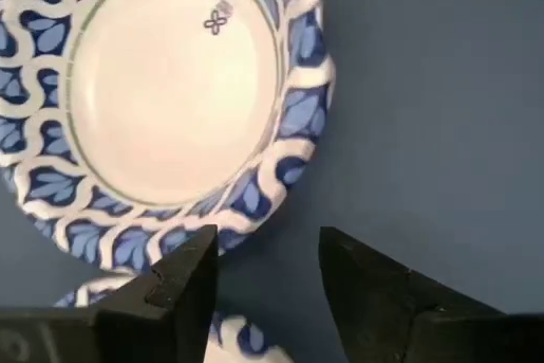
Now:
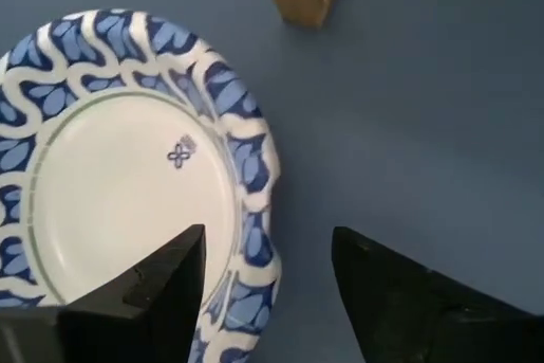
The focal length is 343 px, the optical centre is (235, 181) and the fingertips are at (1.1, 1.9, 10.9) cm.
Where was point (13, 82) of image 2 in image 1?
out of view
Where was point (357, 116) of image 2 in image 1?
out of view
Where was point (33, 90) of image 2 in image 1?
out of view
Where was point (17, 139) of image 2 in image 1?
[53, 18]
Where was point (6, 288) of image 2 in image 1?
[49, 164]
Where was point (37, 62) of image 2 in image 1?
out of view
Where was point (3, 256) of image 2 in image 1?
[45, 137]
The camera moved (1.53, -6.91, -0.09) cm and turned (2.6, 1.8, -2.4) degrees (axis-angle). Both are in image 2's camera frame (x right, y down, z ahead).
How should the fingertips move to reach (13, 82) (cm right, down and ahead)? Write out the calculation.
In image 1: out of view, so can't triangulate
Estimated depth ≈ 17.2 cm
Right of the camera ≈ -11.3 cm
Down from the camera ≈ -5.0 cm
From the fingertips = (right, down, depth) - fingertips = (-11.3, -5.0, 17.2) - (1.1, 1.9, 10.9) = (-12.4, -6.9, 6.3) cm
Would closing now pinch that exact spot? no
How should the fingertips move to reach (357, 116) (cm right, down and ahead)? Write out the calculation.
In image 1: out of view, so can't triangulate
Estimated depth ≈ 15.2 cm
Right of the camera = (x - centre x) · depth / focal length = (357 - 235) · 15.2 / 343 = 5.4 cm
Down from the camera = (y - centre y) · depth / focal length = (116 - 181) · 15.2 / 343 = -2.9 cm
From the fingertips = (right, down, depth) - fingertips = (5.4, -2.9, 15.2) - (1.1, 1.9, 10.9) = (4.3, -4.8, 4.3) cm
Would closing now pinch that exact spot? no
